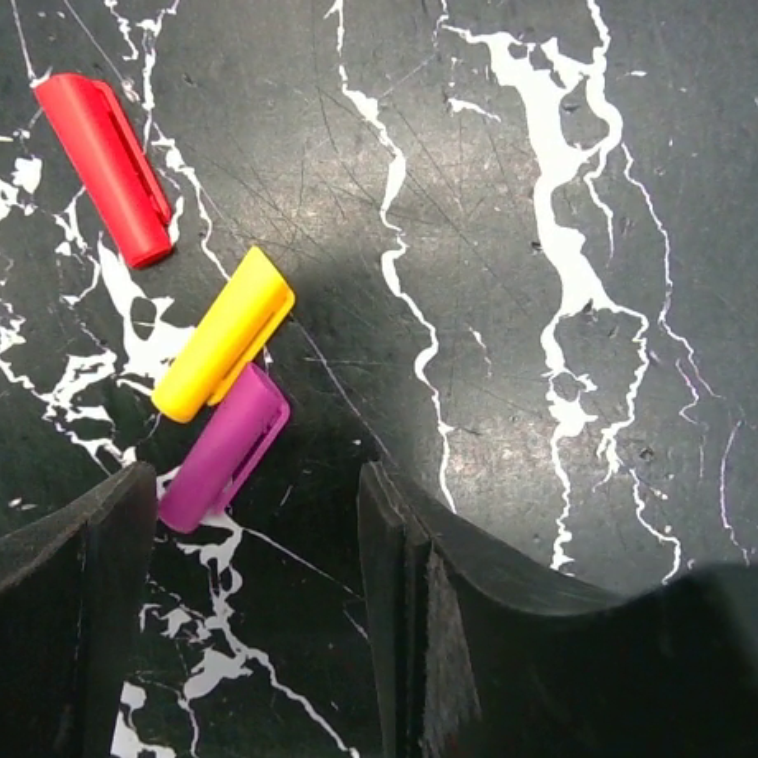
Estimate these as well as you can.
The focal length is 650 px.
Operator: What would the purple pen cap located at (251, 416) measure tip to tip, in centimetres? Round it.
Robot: 4 centimeters
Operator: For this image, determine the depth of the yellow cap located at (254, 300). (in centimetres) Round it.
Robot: 14 centimeters
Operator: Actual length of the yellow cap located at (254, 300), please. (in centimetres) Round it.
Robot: 4 centimeters
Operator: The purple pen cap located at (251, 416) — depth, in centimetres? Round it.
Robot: 14 centimeters
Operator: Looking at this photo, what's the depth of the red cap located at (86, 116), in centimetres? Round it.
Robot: 13 centimeters
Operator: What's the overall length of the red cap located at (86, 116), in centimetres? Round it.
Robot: 4 centimeters
